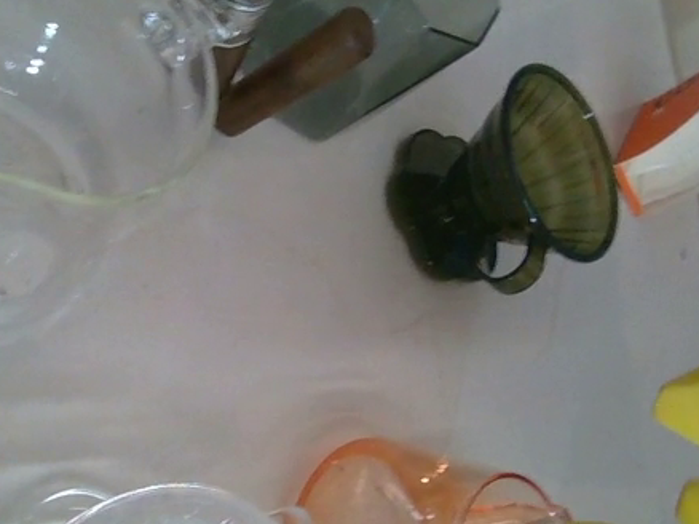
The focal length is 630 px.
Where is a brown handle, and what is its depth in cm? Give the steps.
Position in the image: (340, 43)
Edges: (279, 53), (307, 93)
Apparent size = √((307 - 279)² + (93 - 53)²) = 49 px
True size ≈ 1.9 cm
Distance from the camera = focal length · true size / apparent size = 630 · 1.9 / 49 = 24.4 cm
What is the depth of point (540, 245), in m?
0.302
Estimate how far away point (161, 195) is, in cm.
27.3
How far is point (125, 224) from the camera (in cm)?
26.1
